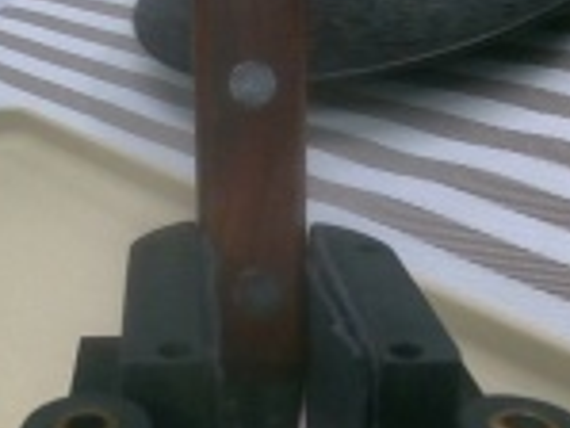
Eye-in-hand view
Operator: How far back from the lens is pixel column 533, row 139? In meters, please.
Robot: about 0.263 metres
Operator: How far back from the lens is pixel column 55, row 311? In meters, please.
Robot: about 0.250 metres
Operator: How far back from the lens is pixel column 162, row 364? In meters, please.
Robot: about 0.071 metres
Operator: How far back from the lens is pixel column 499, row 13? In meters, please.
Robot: about 0.299 metres
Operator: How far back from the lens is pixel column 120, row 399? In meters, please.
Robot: about 0.070 metres
